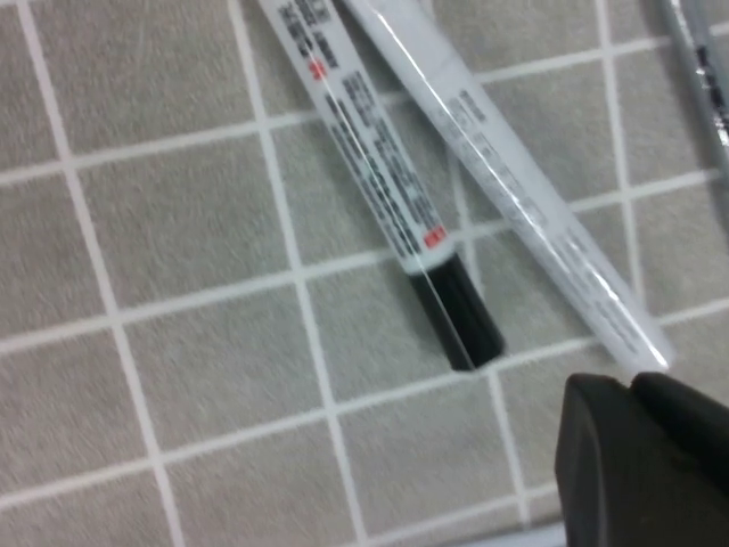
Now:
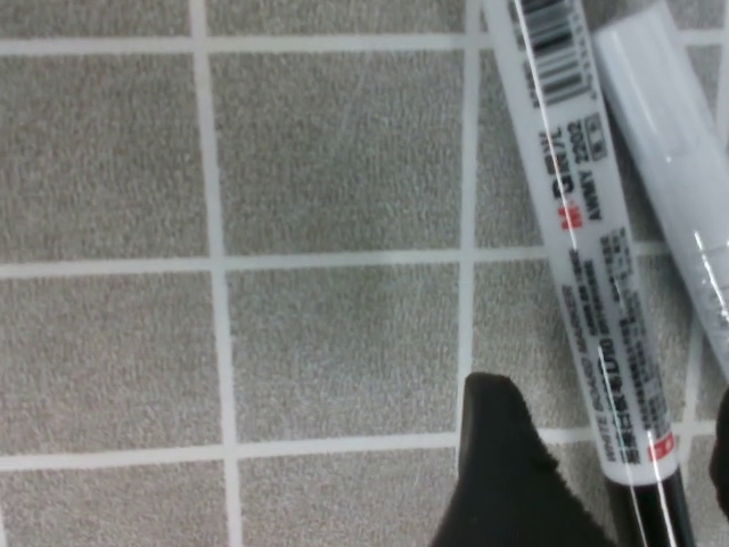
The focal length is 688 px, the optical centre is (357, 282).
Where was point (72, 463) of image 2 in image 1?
out of view
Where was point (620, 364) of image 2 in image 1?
[384, 175]
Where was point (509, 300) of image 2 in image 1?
[304, 155]
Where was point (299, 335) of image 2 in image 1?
[146, 212]
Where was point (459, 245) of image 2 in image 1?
[254, 117]
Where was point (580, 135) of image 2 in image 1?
[305, 5]
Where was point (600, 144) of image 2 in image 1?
[323, 10]
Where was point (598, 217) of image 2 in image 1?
[336, 65]
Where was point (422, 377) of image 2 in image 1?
[253, 230]
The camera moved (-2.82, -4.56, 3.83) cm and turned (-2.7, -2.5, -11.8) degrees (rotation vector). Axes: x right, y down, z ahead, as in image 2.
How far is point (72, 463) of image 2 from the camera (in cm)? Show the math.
In image 1: out of view, so can't triangulate
Estimated depth ≈ 13.8 cm
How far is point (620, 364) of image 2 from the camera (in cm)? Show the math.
In image 1: (384, 175)
Lens distortion: small
With the camera's turn undone = (384, 175) rotated by (2.7, 2.5, 11.8) degrees = (439, 152)
Parallax in y = 152 - 364 = -212 px
Pixels from centre = 152 - 282 = -130 px
Depth = (focal length * move down - pixels from centre * move ahead) / parallax = (688 * (-4.56) - (-130) * 3.83) / (-212) = (-3137.28 - (-497.9)) / (-212) = -2639.38 / (-212) = 12.4 cm
